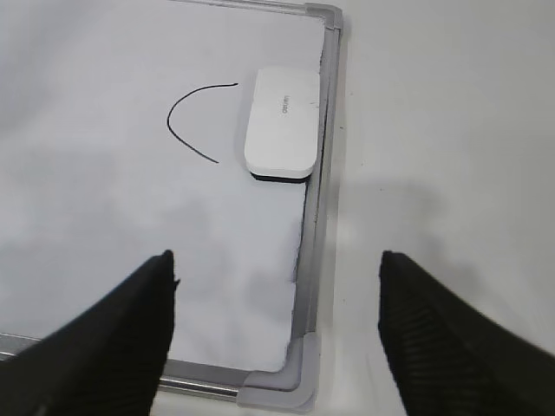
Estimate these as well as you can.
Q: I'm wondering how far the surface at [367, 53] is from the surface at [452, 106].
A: 11.7 centimetres
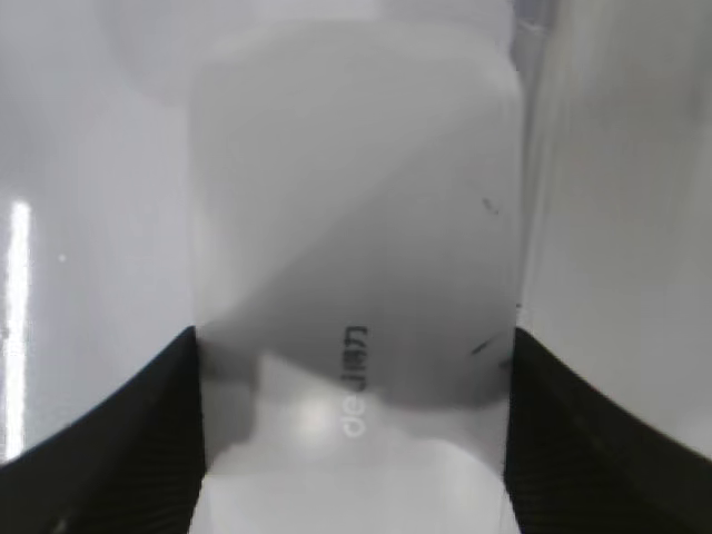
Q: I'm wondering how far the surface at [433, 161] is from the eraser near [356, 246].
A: 2.0 centimetres
